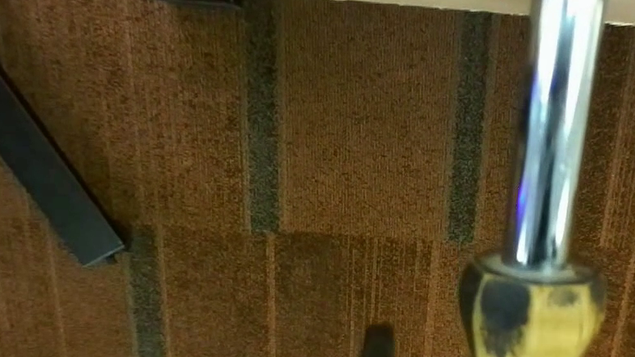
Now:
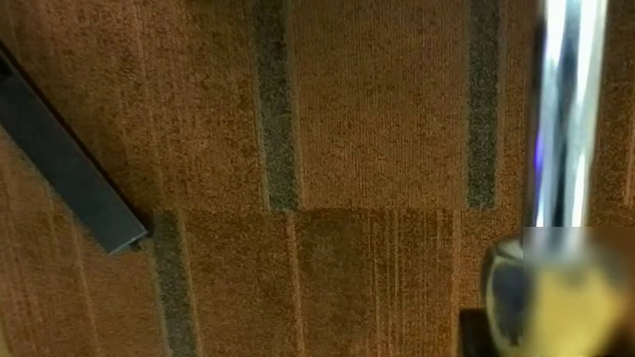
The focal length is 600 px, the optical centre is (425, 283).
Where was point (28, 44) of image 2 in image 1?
[15, 51]
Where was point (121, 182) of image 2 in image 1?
[101, 193]
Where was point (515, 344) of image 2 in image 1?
moved
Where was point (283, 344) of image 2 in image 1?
out of view
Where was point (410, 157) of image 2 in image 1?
[393, 187]
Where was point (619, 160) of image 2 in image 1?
[597, 203]
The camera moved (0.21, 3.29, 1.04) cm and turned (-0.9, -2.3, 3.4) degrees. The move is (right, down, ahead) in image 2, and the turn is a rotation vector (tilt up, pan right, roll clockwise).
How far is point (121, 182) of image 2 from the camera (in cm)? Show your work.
Match in image 1: (101, 193)
Lens distortion: small
Corrected for the turn = (101, 193) rotated by (0.9, 2.3, -3.4) degrees = (126, 204)
Parallax in y = 204 - 182 = 22 px
Pixels from centre = 204 - 283 = -79 px
Depth = (focal length * move down - pixels from centre * move ahead) / parallax = (600 * 3.29 - (-79) * 1.04) / 22 = (1974 - (-82.16)) / 22 = 2056.16 / 22 = 93.5 cm
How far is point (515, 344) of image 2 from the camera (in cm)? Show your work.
Match in image 1: it moved, so can't triangulate
Depth ~ 13.1 cm
